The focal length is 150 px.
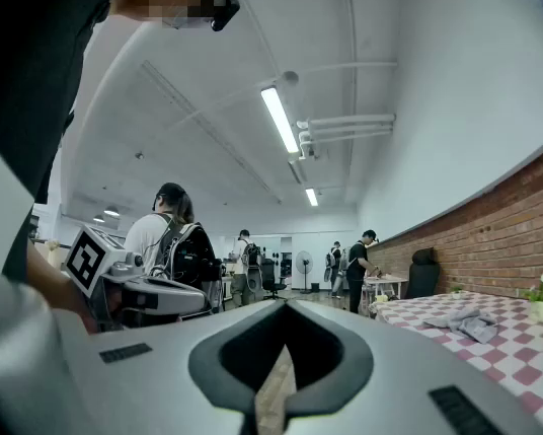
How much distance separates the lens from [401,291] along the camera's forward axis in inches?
62.70

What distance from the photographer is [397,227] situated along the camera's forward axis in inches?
69.76

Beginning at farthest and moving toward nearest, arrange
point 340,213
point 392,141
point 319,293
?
point 340,213 → point 319,293 → point 392,141

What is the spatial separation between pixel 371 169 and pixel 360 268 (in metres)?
2.13

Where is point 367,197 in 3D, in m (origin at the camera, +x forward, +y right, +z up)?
(3.376, 2.385, 0.537)

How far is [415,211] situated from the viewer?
50.00 inches

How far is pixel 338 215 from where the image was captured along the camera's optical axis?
4.97m

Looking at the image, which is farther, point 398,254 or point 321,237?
point 321,237

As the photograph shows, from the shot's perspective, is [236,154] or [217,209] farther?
[217,209]

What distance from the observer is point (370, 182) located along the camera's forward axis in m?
3.00

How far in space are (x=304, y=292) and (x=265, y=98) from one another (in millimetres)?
5049

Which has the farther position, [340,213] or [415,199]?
[340,213]

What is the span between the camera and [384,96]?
143.0cm

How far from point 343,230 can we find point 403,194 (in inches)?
134.93

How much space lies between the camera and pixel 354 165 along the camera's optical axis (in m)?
3.02

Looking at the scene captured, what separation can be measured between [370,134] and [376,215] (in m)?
1.76

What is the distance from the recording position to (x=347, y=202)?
491.2 centimetres

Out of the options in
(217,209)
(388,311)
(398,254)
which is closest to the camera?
(388,311)

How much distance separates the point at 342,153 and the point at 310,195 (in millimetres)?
1503

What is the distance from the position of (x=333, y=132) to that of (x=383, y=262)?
2.75m

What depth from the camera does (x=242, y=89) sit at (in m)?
1.69

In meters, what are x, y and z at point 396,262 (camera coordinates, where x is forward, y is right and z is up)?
(2.006, 2.093, -0.743)

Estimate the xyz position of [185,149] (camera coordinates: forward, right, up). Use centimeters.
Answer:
(296.0, -183.8, 144.2)
